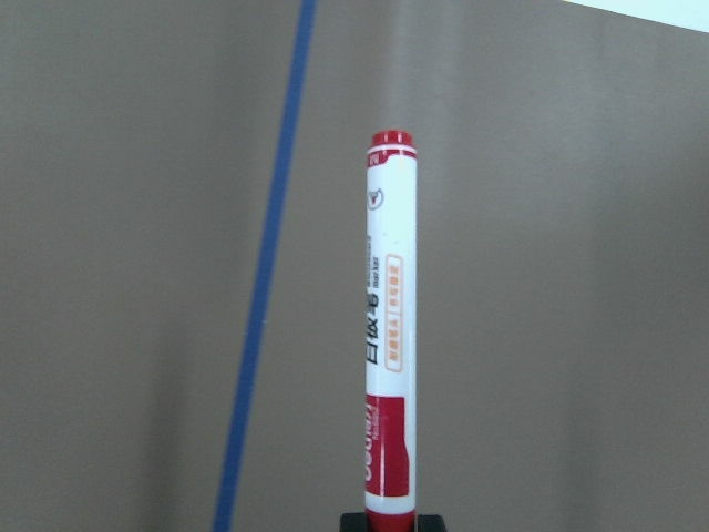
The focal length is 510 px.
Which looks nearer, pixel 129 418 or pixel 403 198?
pixel 403 198

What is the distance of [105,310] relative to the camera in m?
0.302

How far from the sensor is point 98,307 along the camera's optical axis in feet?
0.991

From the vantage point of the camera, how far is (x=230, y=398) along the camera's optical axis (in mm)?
303

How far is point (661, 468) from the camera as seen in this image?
0.323m

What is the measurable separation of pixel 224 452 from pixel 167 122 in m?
0.203

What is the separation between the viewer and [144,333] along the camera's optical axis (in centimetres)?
30.2

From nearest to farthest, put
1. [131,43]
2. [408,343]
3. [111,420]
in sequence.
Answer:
1. [408,343]
2. [111,420]
3. [131,43]

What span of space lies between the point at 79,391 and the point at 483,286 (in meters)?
0.249

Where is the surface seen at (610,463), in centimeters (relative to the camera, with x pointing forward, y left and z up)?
(32.1, -16.0, -12.2)

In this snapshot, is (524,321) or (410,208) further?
(524,321)

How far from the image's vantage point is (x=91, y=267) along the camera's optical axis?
305 millimetres

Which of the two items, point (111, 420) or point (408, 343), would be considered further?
point (111, 420)

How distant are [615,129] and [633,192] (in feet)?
0.148

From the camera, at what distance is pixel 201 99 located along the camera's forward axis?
0.320 meters

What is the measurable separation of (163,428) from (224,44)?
23.8 centimetres

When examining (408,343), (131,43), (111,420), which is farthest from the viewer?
(131,43)

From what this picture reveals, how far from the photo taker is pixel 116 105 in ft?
1.042

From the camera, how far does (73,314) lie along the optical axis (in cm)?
30.1

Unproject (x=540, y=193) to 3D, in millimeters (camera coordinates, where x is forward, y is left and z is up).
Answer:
(334, -120, 48)

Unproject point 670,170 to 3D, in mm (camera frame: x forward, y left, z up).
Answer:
(348, -215, 67)

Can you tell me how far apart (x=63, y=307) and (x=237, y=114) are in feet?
0.509

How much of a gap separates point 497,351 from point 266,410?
146 millimetres
